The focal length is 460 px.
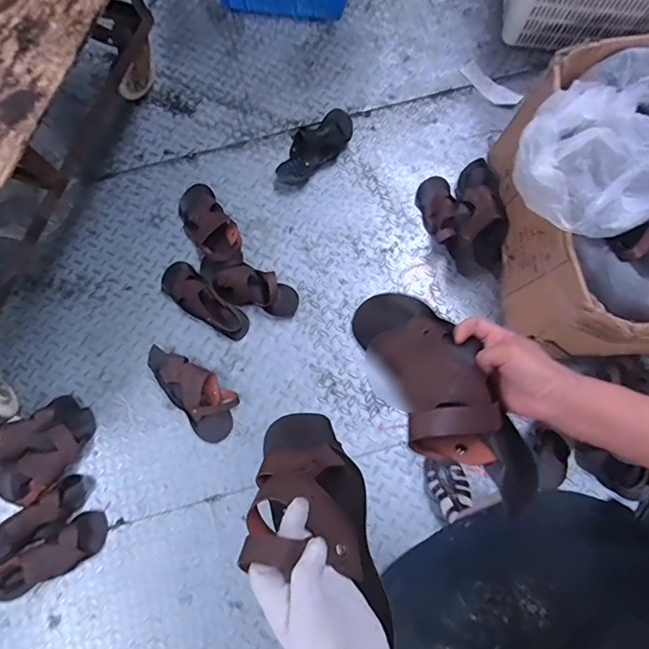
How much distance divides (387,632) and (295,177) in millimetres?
1141

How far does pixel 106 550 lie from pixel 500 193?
51.21 inches

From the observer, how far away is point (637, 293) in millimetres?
928

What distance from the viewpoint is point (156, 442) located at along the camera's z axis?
112.8 centimetres

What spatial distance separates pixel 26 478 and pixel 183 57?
1.252m

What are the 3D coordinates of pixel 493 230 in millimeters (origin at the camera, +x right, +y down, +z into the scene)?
(403, -224, 1091)

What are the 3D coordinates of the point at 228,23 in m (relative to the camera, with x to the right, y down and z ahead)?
(-0.297, -0.936, 1.424)

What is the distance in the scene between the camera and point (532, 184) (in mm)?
892

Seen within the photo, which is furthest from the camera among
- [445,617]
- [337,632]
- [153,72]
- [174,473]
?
[153,72]

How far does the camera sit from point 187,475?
112.1 cm

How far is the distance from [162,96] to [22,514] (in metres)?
1.178

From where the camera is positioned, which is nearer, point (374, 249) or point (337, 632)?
point (337, 632)

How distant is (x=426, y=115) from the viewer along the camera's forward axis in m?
1.340

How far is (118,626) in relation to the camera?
1039mm

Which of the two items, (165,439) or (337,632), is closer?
(337,632)

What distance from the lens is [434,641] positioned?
0.577 meters

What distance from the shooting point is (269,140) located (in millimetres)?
1331

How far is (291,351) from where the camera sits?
1184 mm

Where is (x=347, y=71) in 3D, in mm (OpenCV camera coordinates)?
(68, -748, 1352)

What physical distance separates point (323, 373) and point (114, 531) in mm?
619

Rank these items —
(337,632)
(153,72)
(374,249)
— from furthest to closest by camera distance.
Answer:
(153,72) → (374,249) → (337,632)

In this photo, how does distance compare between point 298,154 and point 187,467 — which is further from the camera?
point 298,154

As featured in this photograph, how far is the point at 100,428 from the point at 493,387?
102.5 centimetres
